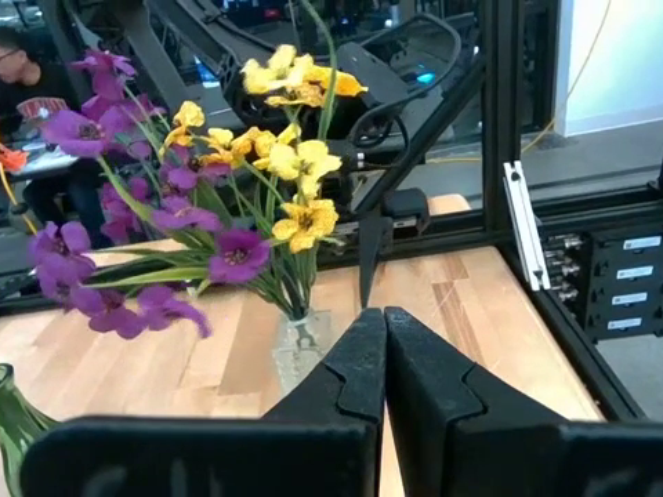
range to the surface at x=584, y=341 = 41.3 cm.
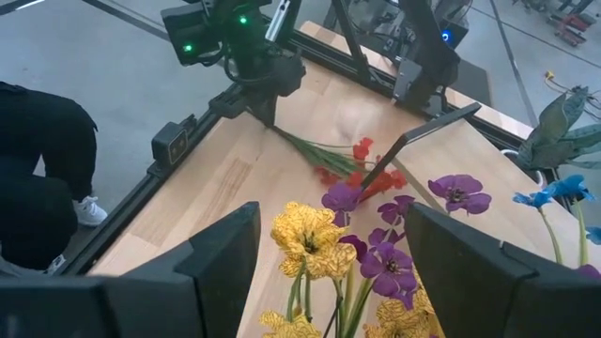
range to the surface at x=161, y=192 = 42.6 cm.
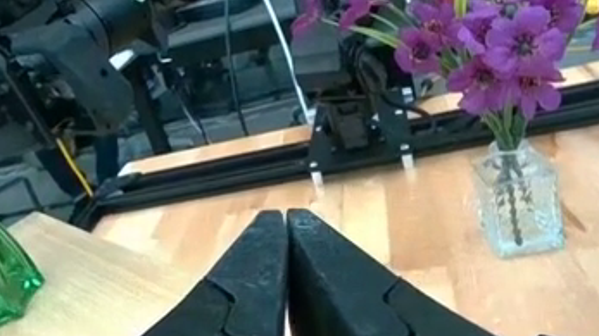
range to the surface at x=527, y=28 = 34.6 cm.
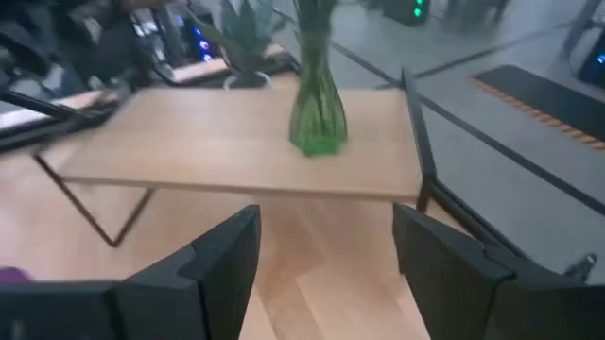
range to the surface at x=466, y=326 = 7.1 cm.
